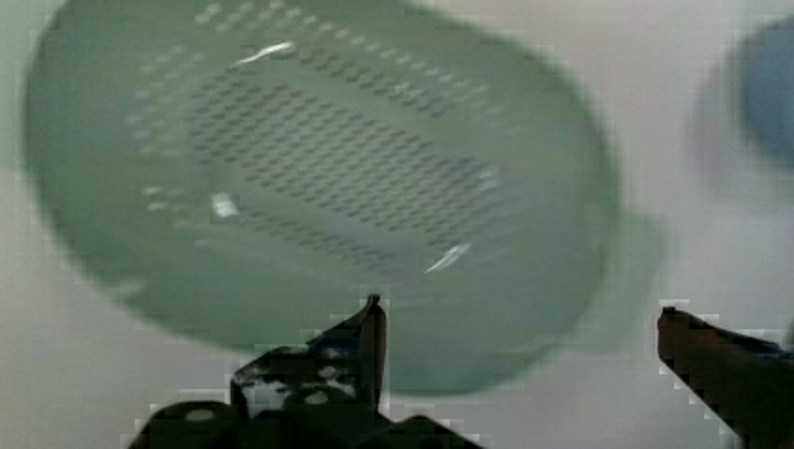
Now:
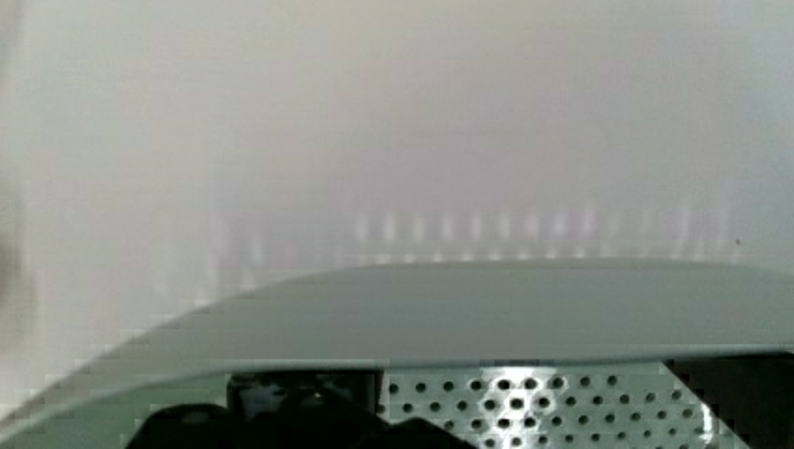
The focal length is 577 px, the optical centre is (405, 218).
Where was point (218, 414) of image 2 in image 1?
on the gripper
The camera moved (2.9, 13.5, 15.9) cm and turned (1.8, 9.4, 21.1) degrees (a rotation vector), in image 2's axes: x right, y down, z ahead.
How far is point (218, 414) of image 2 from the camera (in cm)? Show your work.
In image 1: it moves with the camera, so can't triangulate
Depth ≈ 9.7 cm
